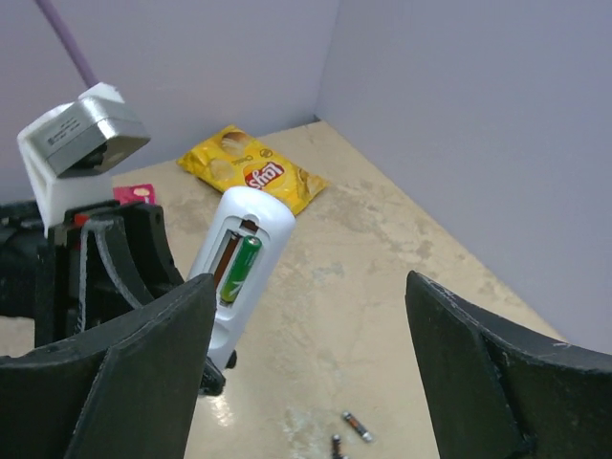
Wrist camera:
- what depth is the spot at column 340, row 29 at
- 755 mm or so.
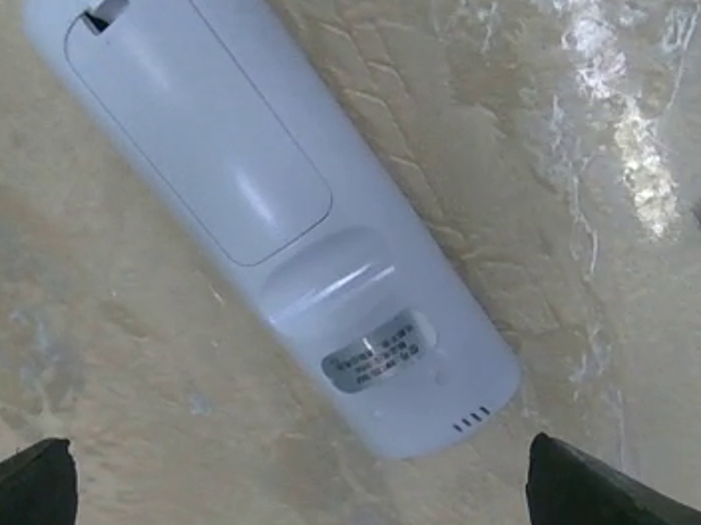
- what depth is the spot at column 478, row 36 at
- 174 mm or so.
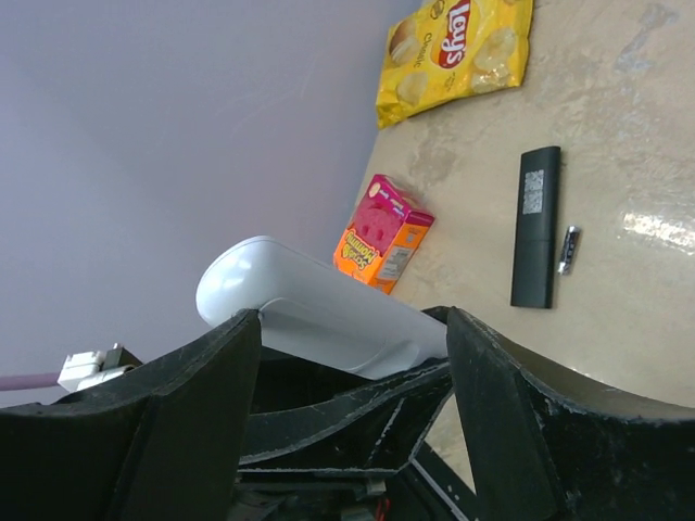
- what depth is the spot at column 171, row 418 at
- 77 mm or so.
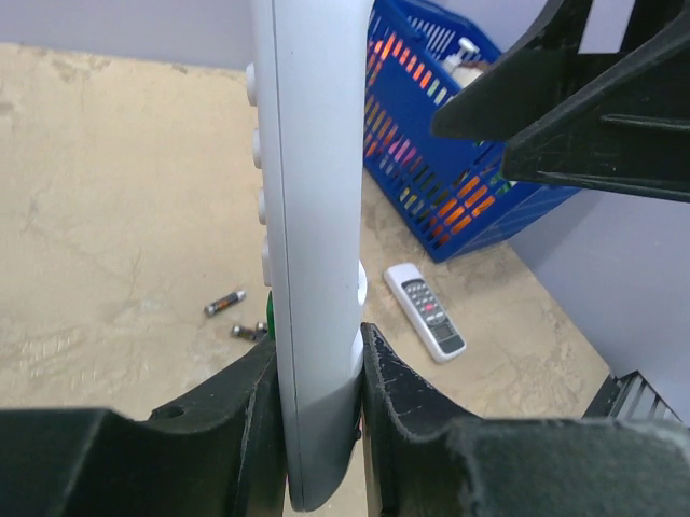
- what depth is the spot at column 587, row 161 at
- 140 mm or so.
